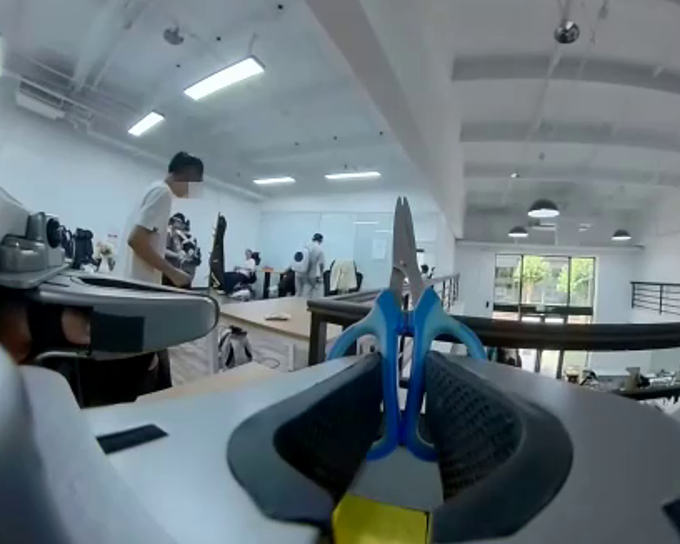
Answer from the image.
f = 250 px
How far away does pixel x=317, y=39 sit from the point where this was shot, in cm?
226.0 cm
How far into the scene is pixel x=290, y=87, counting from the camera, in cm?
330.2 cm
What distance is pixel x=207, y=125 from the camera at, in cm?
480.8 cm
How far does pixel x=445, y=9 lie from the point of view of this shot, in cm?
150.1 cm
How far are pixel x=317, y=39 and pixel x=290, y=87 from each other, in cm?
114.4 cm
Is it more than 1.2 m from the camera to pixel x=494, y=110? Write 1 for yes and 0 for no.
1
